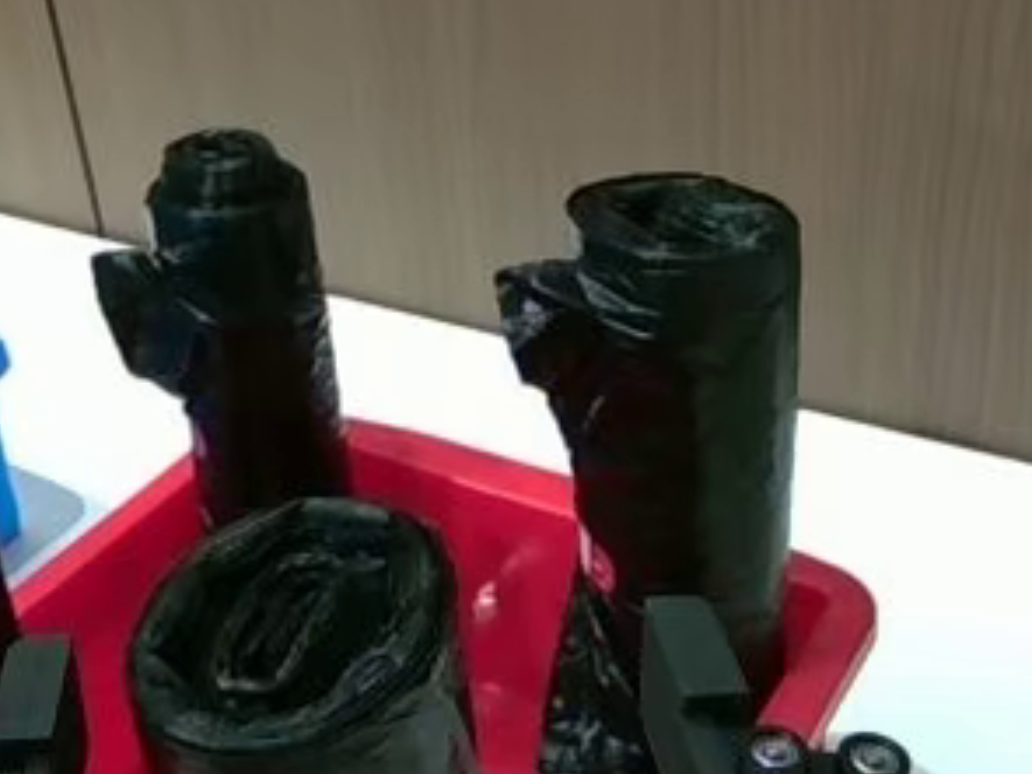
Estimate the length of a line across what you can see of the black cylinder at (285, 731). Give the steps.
Physical span ≈ 4.0 cm
Opposite edges: (147, 752), (466, 705)
Span in pixels = √((466 − 147)² + (752 − 705)²) = 322 px
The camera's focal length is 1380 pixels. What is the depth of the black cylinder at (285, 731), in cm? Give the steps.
Distance from the camera = focal length × physical span / span in pixels = 1380 × 4.0 / 322 = 17.1 cm
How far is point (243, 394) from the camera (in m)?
0.330
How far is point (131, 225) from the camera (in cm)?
68.2
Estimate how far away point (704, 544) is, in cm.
26.5
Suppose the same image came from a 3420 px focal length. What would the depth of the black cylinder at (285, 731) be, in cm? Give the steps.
Distance from the camera = focal length × physical span / span in pixels = 3420 × 4.0 / 322 = 42.5 cm
